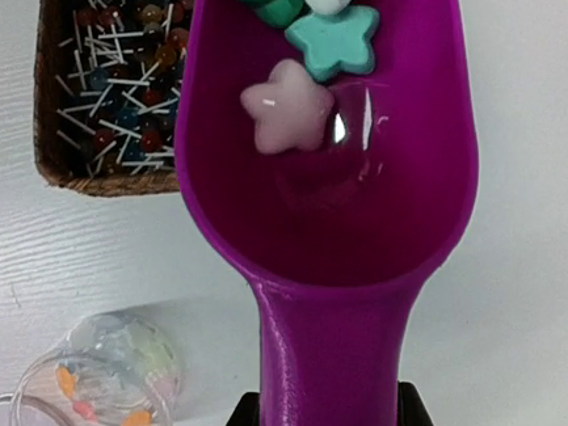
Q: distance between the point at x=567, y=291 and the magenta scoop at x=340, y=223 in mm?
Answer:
Around 384 mm, point to point.
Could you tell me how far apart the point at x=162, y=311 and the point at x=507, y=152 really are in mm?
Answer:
About 307 mm.
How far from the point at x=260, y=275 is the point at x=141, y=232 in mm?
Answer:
245 mm or so.
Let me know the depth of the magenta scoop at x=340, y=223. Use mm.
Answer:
96 mm.
